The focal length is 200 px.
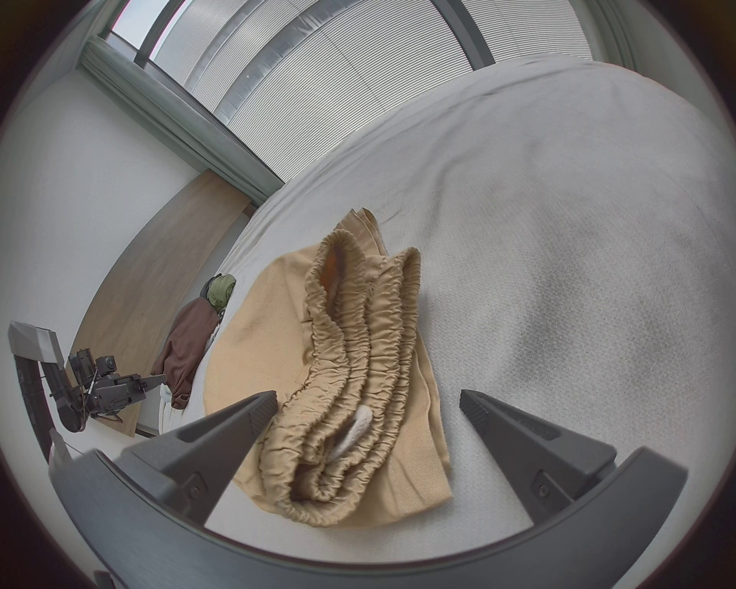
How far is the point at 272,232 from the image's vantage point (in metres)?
0.494

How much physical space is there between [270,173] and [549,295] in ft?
4.765

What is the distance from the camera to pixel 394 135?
369mm

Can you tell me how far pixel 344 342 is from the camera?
10.6 centimetres

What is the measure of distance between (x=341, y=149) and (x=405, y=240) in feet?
2.381

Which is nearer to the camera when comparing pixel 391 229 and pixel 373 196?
pixel 391 229

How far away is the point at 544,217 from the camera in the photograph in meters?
0.094

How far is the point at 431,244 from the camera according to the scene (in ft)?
0.472

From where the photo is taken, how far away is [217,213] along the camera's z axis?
38.69 inches

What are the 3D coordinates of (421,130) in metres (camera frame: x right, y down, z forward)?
(0.102, -0.307, 0.300)

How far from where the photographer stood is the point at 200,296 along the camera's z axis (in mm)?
503

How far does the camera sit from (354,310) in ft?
0.357

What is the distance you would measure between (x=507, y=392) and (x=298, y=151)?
4.628 ft

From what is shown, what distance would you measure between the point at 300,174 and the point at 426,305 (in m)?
1.115

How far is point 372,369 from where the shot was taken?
9.7 centimetres

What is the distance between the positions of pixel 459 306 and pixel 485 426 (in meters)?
0.064

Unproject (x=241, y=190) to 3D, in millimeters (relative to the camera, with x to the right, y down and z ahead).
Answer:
(-868, -715, 1130)

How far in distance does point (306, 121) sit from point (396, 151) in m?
1.018

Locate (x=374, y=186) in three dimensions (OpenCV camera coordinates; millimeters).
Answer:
(11, -155, 263)

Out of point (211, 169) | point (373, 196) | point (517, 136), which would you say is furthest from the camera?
point (211, 169)

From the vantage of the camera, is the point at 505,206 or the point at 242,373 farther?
the point at 242,373

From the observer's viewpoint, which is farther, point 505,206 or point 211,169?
point 211,169

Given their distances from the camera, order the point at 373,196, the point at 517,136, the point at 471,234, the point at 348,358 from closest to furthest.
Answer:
the point at 348,358 < the point at 471,234 < the point at 517,136 < the point at 373,196
